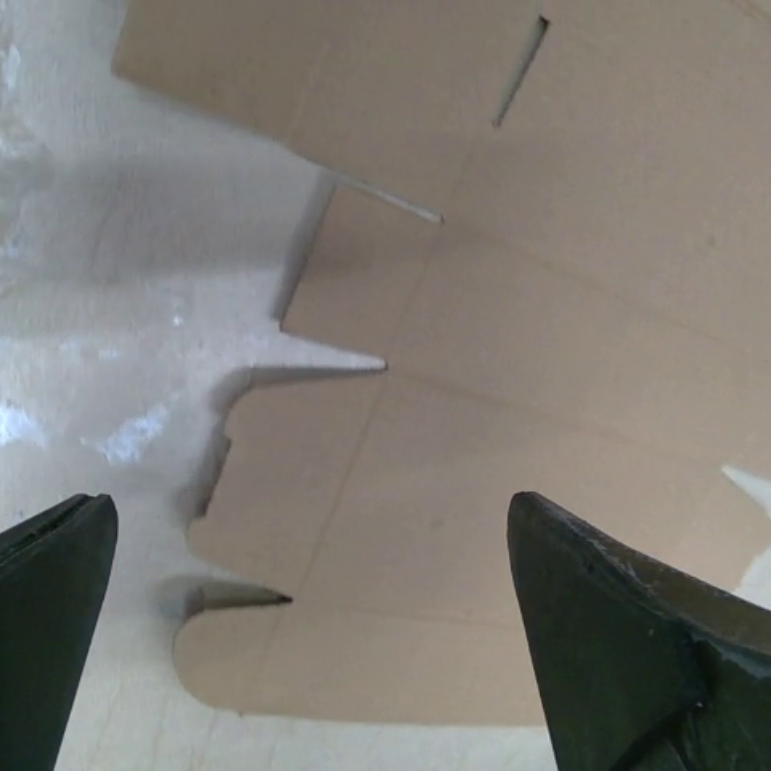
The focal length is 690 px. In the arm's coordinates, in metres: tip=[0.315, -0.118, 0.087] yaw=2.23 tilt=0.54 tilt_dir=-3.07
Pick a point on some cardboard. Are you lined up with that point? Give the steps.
Cardboard: pixel (710, 233)
Where the gripper would land: (244, 387)
Error right in the image ~ 0.168 m
Error up in the image ~ 0.039 m
Image right, in the arm's axes = (cos(yaw), sin(yaw)) = (cos(2.23), sin(2.23)) = (-0.612, 0.790)
Image up, in the arm's axes = (-sin(yaw), cos(yaw)) = (-0.790, -0.612)
Move = error right * image right + error up * image up = 0.168 * (-0.612, 0.790) + 0.039 * (-0.790, -0.612) = (-0.134, 0.109) m
Target = tip + move = (0.315, -0.118) + (-0.134, 0.109) = (0.181, -0.009) m
Distance to move = sqrt((-0.134)**2 + 0.109**2) = 0.173 m
Lined up (within 0.02 m)? 0.173 >= 0.02, so no
